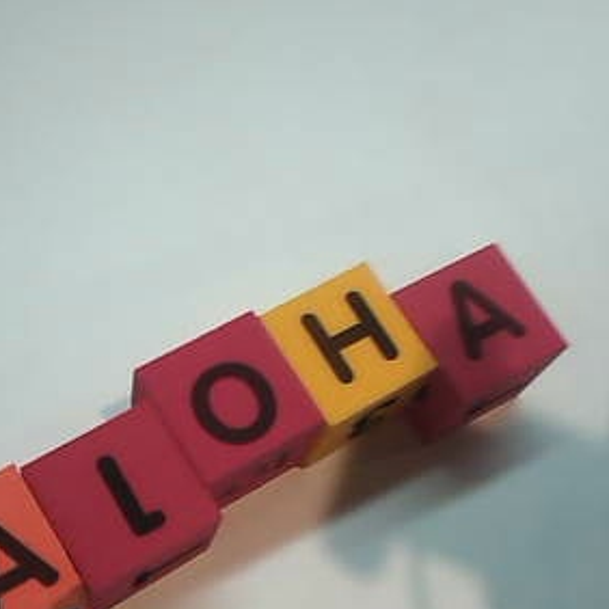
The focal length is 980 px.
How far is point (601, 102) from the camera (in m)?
0.48
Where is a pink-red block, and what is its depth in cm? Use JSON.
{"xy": [227, 396], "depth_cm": 34.8}
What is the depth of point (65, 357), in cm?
40.1
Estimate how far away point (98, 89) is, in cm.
45.1
